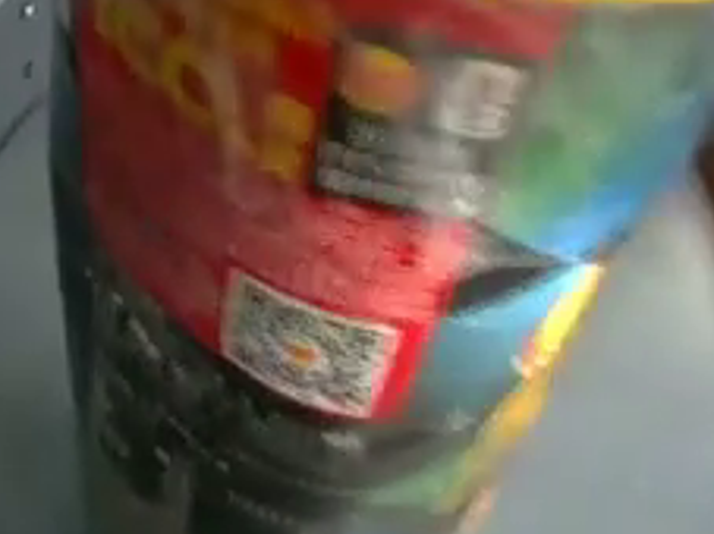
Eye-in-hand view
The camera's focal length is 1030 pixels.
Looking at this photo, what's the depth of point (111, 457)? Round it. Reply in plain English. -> About 13 cm from the camera.
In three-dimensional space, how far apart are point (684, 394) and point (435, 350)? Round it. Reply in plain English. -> About 21 cm apart.
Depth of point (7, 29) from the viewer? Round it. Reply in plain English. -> Looks like 28 cm.
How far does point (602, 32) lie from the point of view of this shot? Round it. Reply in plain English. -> It's about 7 cm away.
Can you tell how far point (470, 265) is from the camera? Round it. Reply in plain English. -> Close to 8 cm.
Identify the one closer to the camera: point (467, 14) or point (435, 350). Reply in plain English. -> Point (467, 14), by the look of it.
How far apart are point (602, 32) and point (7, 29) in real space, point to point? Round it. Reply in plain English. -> Approximately 24 cm.
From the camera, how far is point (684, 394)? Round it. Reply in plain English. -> The camera is 29 cm from point (684, 394).
